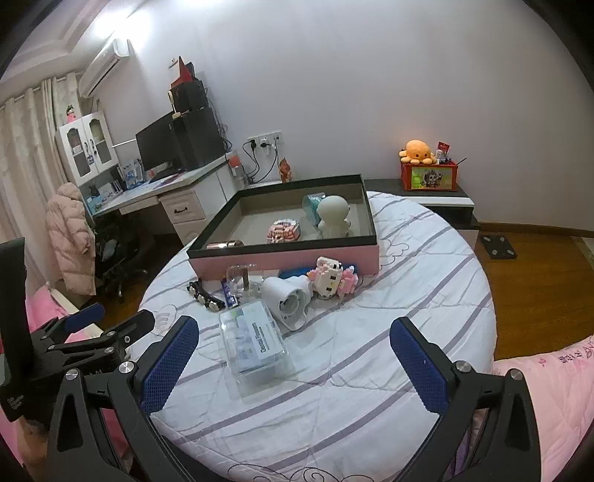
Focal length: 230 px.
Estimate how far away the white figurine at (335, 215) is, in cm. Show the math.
True size ≈ 4.1 cm
Edges: (319, 217), (346, 215)
Size in pixels = √((346 - 319)² + (217 - 215)²) = 27 px
Depth = focal length × true size / size in pixels = 230 × 4.1 / 27 = 34.9 cm
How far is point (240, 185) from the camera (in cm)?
150.8
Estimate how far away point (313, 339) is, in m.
0.233
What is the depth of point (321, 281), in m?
0.260
